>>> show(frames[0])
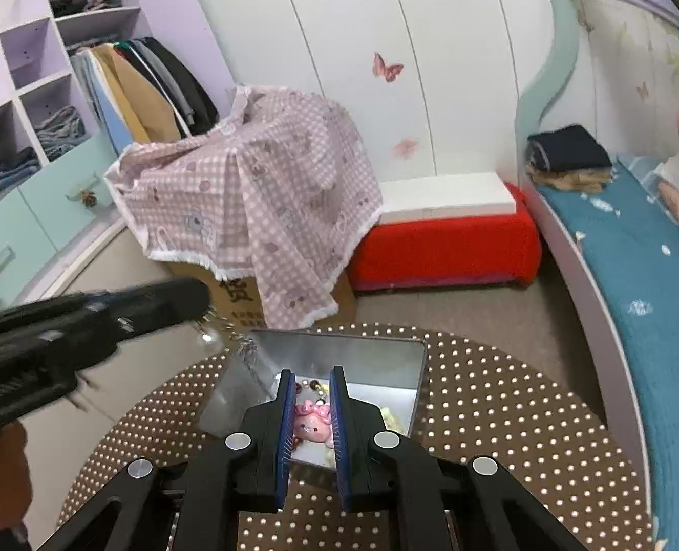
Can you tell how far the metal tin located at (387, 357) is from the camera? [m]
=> 0.219 m.
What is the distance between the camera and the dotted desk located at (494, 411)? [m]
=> 0.207 m.
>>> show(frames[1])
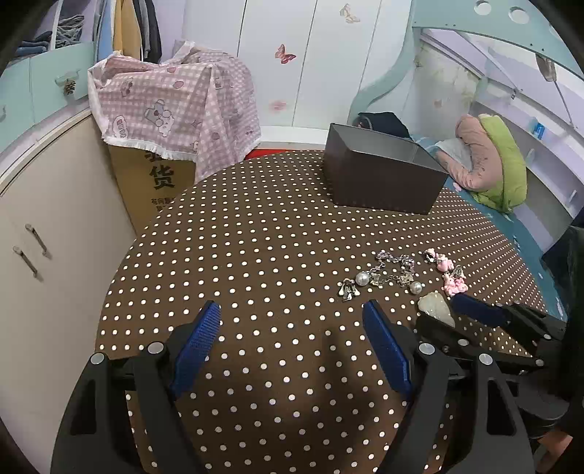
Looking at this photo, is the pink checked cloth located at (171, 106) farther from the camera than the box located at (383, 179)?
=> Yes.
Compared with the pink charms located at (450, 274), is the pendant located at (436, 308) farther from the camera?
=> No.
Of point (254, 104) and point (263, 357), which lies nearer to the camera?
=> Point (263, 357).
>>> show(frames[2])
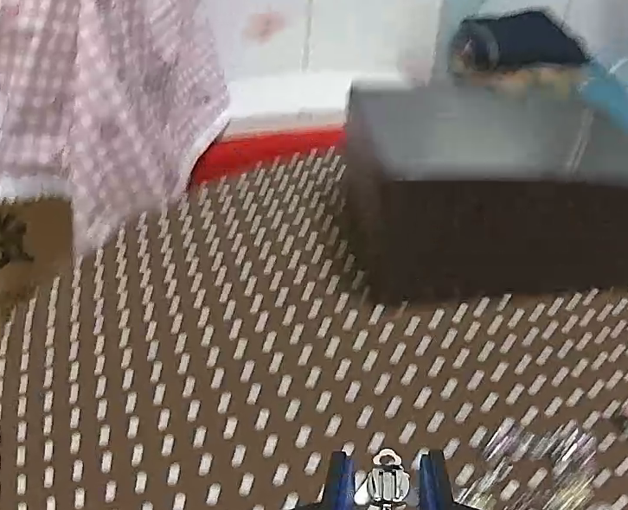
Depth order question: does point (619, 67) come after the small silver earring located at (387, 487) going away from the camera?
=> Yes.
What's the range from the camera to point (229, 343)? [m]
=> 0.217 m.
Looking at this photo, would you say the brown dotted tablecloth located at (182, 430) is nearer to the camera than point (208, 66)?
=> Yes.
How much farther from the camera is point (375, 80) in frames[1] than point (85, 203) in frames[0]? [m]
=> 0.450 m.
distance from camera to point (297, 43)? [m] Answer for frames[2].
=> 1.417 m.
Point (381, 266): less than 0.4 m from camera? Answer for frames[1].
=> Yes.
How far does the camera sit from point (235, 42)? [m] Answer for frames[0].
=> 1.038 m.
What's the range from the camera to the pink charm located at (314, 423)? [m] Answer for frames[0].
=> 0.122 m.
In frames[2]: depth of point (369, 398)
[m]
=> 0.195 m.
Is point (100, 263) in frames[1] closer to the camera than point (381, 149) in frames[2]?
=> No.
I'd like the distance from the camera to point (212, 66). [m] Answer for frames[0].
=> 1.058 m.
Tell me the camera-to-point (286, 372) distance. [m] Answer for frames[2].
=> 0.204 m.
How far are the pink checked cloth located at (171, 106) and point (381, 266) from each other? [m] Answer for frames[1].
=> 0.705 m.
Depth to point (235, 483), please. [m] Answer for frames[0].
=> 0.062 m.
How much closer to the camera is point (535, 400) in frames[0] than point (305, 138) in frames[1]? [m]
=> 1.031 m.
